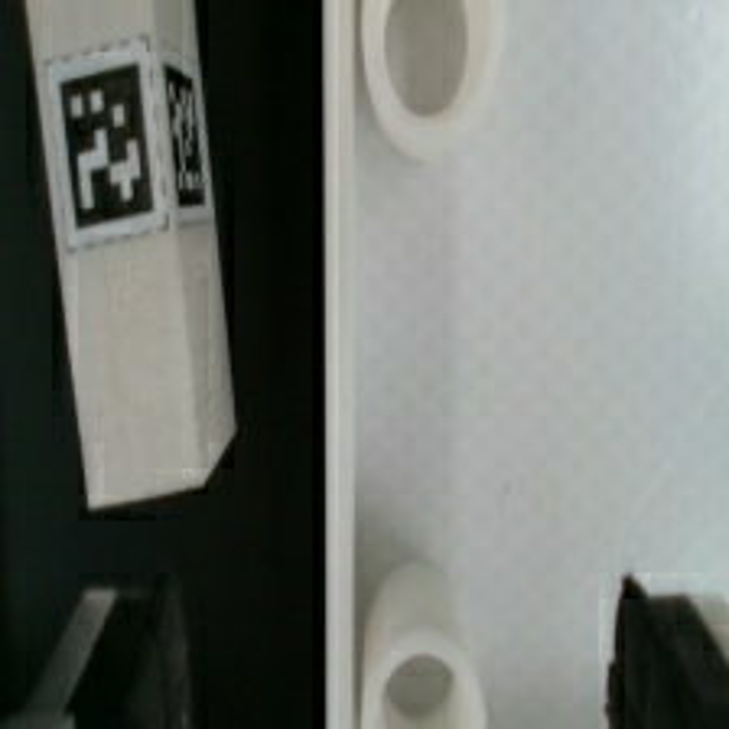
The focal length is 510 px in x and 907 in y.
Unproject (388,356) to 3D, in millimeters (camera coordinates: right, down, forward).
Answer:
(6, 0, 153)

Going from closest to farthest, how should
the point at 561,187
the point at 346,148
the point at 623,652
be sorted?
the point at 623,652, the point at 346,148, the point at 561,187

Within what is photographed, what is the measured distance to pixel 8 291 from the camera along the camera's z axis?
15.6 centimetres

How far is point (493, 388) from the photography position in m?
0.154

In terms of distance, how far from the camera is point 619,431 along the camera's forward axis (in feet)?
0.509

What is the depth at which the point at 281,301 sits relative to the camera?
154mm

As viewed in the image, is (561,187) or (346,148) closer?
(346,148)

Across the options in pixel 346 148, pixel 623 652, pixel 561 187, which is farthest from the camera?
pixel 561 187

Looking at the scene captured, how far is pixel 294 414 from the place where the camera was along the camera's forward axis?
6.20 inches

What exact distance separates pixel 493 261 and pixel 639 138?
0.045 metres

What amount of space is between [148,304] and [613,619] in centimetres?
14.5

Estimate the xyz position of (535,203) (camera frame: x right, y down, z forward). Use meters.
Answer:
(0.048, -0.025, 0.149)

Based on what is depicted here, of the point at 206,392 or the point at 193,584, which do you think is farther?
the point at 193,584

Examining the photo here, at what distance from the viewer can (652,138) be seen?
147mm

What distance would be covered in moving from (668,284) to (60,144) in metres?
0.165

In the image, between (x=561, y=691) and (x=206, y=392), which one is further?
(x=561, y=691)

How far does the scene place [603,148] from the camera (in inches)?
5.79

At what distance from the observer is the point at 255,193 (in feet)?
0.498

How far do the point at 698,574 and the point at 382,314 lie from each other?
10.8 cm

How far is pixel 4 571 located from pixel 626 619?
0.178 m

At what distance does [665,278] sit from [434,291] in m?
0.067

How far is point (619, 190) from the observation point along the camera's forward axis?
0.486 ft

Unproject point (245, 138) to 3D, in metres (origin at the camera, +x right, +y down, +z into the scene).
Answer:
(-0.036, -0.036, 0.150)
